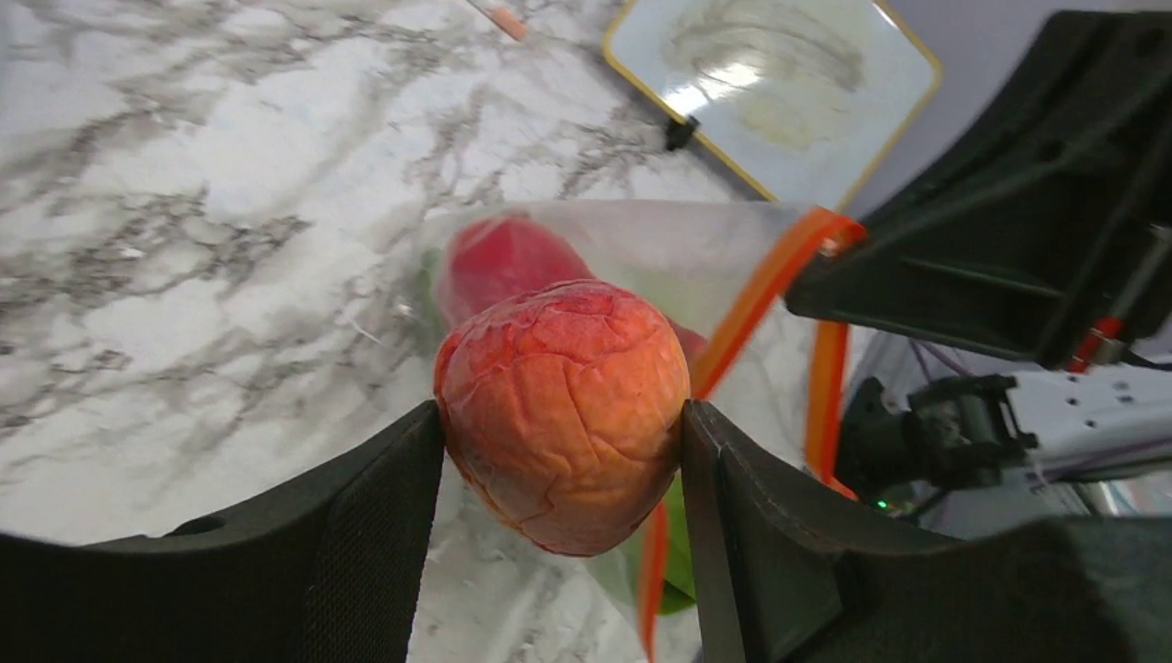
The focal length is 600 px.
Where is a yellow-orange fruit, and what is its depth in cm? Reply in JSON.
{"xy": [563, 365], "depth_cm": 12.2}
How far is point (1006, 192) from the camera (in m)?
0.172
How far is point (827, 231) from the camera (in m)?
0.189
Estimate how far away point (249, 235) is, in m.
0.340
